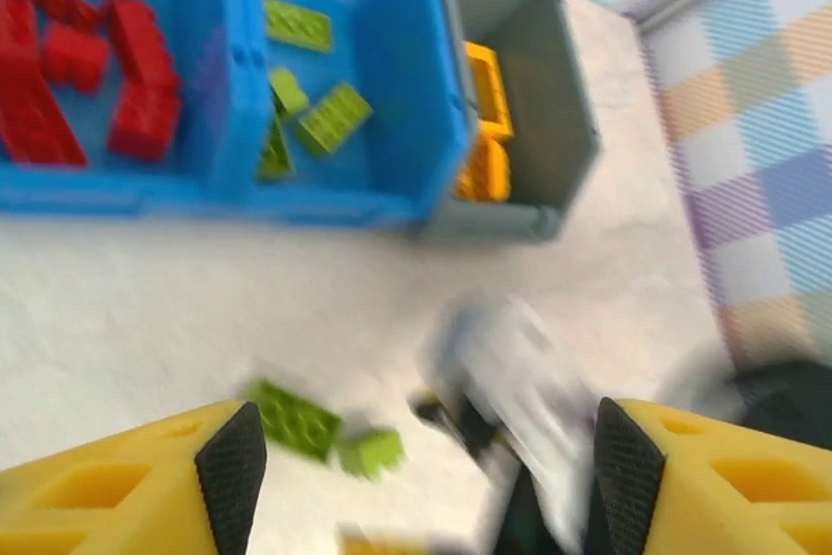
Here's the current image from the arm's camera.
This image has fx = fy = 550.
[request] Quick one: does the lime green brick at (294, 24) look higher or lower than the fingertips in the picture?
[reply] higher
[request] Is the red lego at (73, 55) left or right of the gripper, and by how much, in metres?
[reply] 0.207 metres left
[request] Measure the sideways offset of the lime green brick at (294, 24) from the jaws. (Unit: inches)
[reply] 4.2 inches left
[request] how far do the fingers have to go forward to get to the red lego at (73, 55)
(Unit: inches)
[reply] 10.4 inches
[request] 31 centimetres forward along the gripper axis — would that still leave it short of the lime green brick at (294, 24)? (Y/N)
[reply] Y
